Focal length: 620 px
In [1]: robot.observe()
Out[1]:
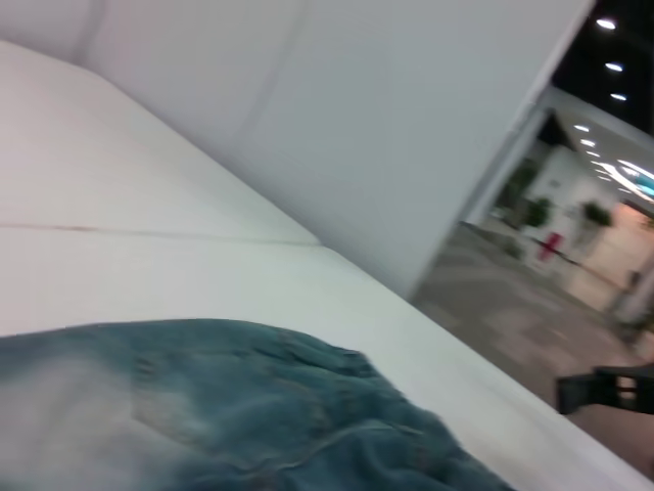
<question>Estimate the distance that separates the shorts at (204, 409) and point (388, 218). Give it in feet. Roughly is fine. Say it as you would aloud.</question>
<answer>two feet</answer>
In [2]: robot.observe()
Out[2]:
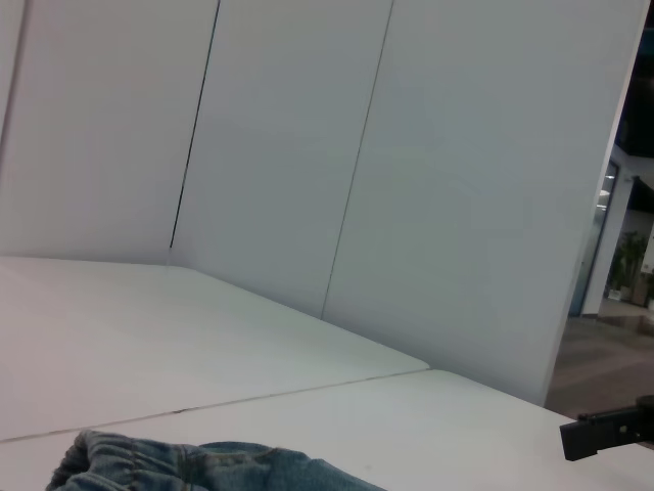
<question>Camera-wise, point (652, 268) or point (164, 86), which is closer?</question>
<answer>point (164, 86)</answer>
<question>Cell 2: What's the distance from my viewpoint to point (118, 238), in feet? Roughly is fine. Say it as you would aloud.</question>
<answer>four feet</answer>
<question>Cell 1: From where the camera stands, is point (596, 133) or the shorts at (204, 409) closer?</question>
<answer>the shorts at (204, 409)</answer>
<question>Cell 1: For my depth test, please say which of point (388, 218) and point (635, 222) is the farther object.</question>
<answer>point (635, 222)</answer>
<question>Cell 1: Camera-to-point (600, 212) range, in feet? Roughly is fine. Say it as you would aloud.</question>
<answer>seventeen feet</answer>
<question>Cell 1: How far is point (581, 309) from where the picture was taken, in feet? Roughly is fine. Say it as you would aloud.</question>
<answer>seventeen feet</answer>
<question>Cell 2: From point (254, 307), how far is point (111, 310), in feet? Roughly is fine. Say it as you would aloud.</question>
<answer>one foot</answer>
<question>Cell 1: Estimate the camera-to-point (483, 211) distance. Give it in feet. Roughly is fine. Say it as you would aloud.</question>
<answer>eighteen feet</answer>
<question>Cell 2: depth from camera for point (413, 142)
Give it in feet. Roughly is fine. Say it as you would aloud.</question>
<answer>three feet</answer>
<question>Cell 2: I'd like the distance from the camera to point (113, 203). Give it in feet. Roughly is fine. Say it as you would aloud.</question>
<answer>four feet</answer>
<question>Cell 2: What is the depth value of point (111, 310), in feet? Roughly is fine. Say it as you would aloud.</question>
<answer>three feet</answer>
